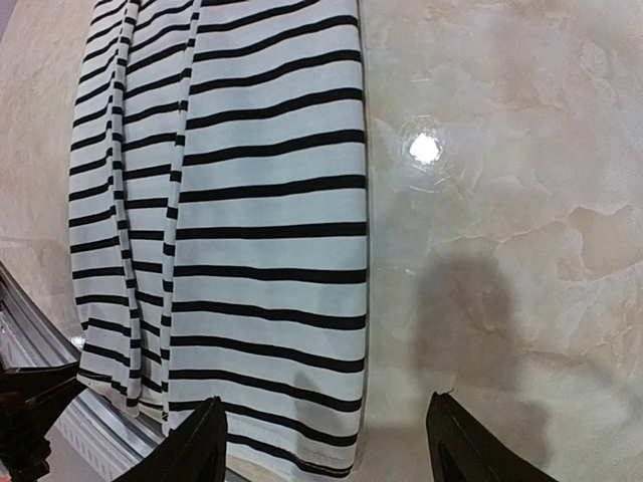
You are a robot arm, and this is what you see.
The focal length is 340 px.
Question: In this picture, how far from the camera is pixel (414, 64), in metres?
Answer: 0.130 metres.

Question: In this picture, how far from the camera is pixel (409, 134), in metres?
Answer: 0.133 metres.

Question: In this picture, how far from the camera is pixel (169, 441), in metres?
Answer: 0.066 metres.

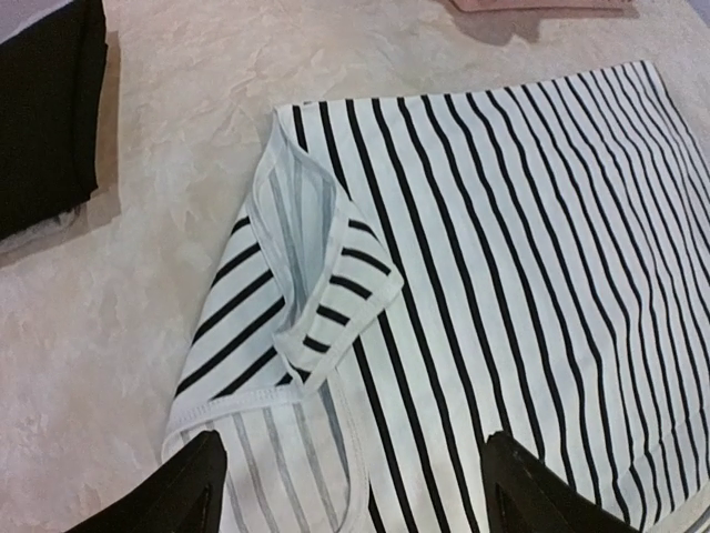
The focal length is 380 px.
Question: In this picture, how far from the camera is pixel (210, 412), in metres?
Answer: 0.200 metres.

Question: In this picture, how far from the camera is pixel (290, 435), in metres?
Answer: 0.200 metres.

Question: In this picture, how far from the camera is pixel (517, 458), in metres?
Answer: 0.075 metres.

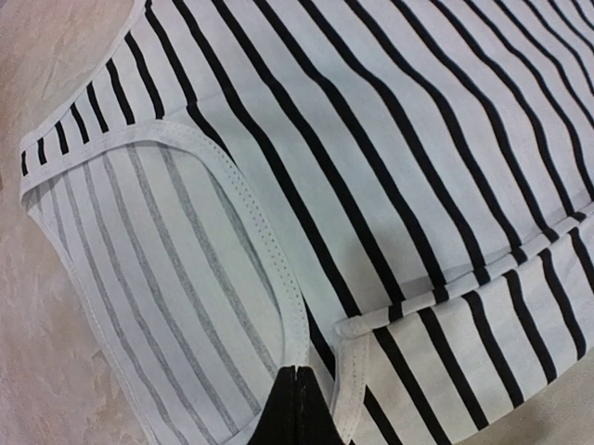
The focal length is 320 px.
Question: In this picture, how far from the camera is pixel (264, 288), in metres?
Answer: 0.132 metres.

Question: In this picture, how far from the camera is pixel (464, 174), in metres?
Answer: 0.117 metres.

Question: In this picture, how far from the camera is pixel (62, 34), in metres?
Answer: 0.175 metres.

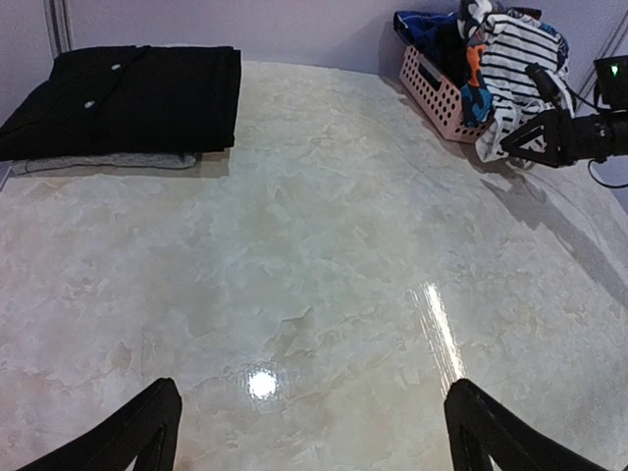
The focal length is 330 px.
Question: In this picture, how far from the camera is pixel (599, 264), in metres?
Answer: 0.385 metres.

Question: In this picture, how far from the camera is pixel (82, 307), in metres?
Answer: 0.214 metres.

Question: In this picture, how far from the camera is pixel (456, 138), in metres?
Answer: 0.469 metres.

